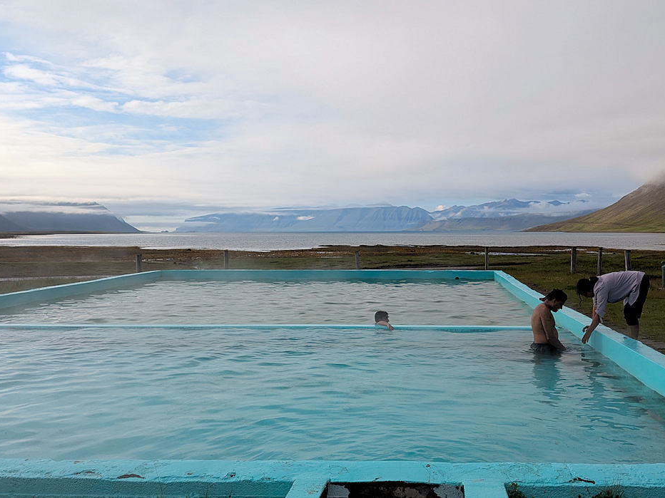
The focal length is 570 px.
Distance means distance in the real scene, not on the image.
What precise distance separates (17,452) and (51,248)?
6873 cm

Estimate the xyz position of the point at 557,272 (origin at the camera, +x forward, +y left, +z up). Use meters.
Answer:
(24.07, -9.83, -1.03)

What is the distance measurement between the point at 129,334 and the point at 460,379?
6.22m

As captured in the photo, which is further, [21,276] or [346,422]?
[21,276]

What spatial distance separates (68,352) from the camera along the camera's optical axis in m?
9.16

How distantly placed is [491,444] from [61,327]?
8.74 meters

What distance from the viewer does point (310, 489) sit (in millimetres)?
2918

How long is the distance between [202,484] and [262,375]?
14.7 feet

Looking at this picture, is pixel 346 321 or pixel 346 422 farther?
pixel 346 321

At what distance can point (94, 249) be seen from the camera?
215ft

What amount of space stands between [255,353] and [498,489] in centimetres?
641

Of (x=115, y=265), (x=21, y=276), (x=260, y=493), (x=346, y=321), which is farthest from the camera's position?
(x=115, y=265)

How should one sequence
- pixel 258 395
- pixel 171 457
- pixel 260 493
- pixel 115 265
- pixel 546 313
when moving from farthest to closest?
pixel 115 265, pixel 546 313, pixel 258 395, pixel 171 457, pixel 260 493

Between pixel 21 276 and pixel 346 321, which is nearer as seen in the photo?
pixel 346 321

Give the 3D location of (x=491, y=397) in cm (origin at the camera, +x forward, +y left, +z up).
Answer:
(650, -186, -174)

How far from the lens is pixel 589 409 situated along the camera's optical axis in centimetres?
606

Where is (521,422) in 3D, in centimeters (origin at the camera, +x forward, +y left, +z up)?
(568, -194, -178)

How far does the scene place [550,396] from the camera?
6.57 m

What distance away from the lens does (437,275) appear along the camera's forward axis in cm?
2198

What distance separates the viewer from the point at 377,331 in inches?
404

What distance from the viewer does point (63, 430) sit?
5.75 m

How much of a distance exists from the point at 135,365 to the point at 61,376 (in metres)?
0.96

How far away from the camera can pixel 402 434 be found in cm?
539
